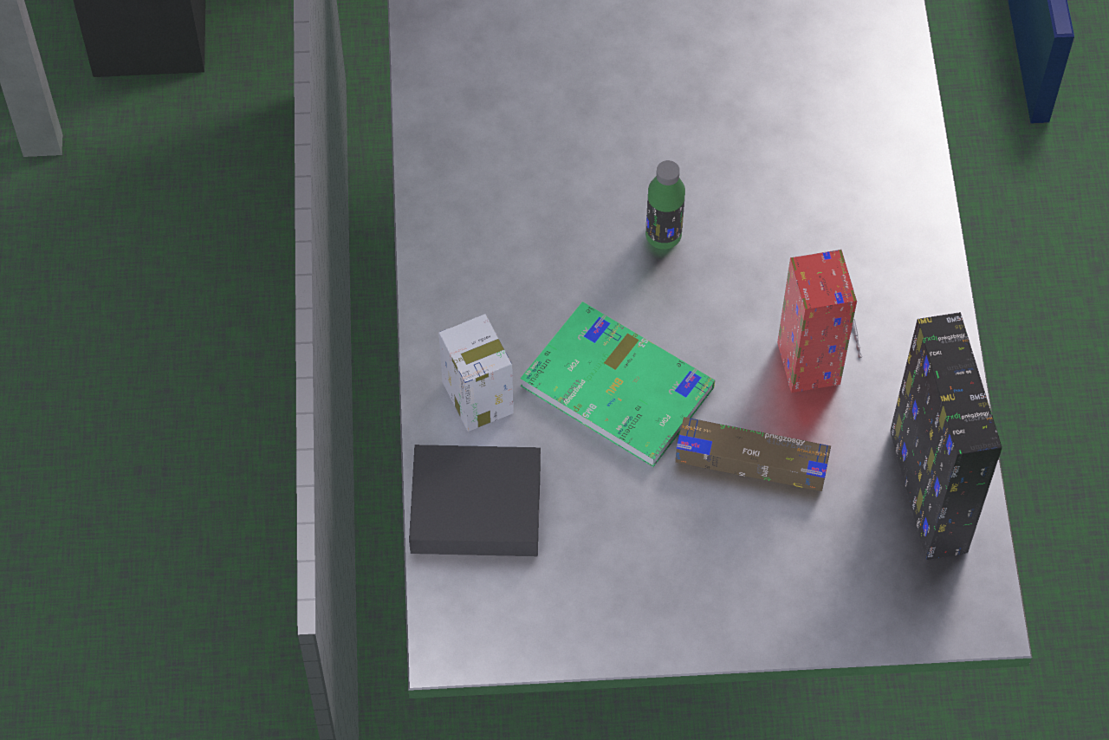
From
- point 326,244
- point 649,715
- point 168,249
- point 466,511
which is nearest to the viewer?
point 466,511

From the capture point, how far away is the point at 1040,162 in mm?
4181

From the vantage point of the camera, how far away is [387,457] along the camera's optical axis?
3904 mm

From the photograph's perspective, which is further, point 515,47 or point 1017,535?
point 1017,535

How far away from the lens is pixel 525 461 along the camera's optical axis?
317.2 cm

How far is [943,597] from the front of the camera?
3.123 m

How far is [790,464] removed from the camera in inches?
124.85

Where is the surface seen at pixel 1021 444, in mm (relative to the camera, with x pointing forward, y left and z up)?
(3918, -721, -114)

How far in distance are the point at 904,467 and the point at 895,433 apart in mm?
49

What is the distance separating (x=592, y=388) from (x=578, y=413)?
0.041 metres

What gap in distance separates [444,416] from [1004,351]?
3.732 ft

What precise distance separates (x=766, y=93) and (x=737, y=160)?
121 millimetres

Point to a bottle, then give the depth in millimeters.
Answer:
(665, 206), 3289 millimeters

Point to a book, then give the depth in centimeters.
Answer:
[617,383], 325.0 centimeters

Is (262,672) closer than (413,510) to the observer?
No

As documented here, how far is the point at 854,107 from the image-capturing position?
3.493m

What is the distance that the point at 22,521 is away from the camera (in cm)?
384.9

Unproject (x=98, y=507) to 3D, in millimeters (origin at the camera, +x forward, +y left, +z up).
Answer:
(3860, 694, -209)

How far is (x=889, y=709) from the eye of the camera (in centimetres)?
369.8
